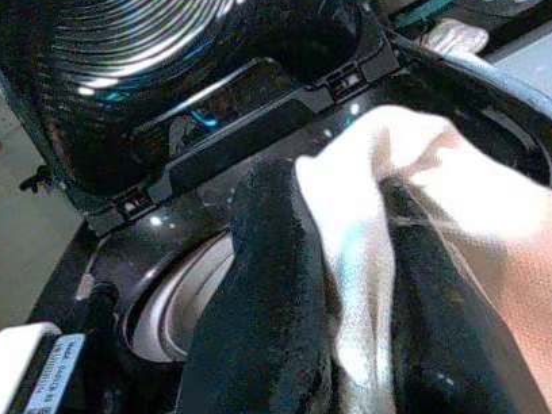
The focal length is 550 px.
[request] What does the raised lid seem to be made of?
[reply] Glossy black plastic.
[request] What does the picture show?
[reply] A close-up of white and dark fabric in front of a glossy black machine with its ribbed lid raised and a round metallic opening below.
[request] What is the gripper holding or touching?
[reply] It seems to be holding or touching a piece of white fabric.
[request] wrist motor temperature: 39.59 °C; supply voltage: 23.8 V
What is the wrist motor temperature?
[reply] The wrist motor temperature is 39.59 °C.
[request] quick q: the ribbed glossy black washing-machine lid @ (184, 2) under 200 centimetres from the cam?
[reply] Yes
